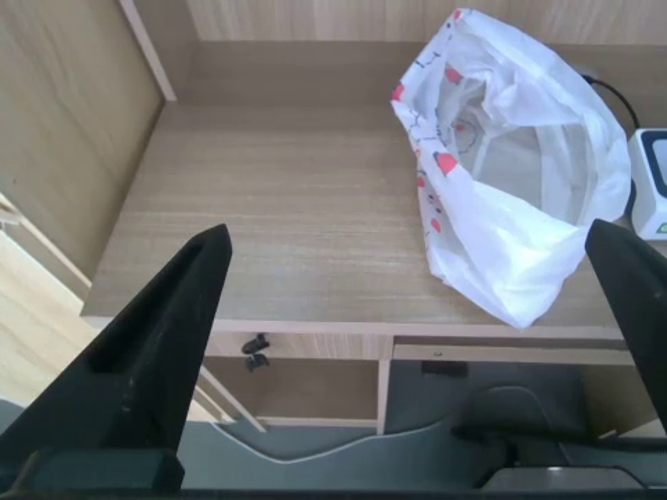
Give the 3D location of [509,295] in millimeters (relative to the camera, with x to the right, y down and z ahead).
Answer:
(150, 39, 387)

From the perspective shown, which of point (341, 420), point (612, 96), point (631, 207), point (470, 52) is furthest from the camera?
point (341, 420)

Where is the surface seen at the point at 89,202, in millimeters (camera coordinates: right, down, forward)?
(-261, -51, 513)

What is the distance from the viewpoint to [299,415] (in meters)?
0.952

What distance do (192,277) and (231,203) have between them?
0.438 metres

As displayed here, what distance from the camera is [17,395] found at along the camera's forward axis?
965mm

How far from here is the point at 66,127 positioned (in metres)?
0.472

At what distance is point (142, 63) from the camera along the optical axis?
0.589 metres

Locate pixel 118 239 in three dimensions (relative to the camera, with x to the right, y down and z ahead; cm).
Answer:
(-23.0, -1.0, 51.3)

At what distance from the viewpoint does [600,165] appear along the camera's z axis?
469mm

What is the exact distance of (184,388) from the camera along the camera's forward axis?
0.097 meters

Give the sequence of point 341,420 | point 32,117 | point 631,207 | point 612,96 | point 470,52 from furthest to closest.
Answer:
point 341,420 > point 612,96 > point 470,52 > point 631,207 > point 32,117

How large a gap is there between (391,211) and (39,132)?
345 mm

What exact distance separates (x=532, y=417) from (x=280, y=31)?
0.940 meters

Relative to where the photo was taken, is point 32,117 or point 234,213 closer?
point 32,117

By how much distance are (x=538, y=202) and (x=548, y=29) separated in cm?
30.9

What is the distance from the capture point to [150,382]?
3.30 inches

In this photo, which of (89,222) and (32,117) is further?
(89,222)

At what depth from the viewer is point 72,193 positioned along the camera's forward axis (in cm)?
48.9

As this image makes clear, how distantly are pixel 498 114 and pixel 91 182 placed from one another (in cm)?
47.4

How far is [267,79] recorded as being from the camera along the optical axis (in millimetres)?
654

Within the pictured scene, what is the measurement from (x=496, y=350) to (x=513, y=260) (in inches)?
7.32
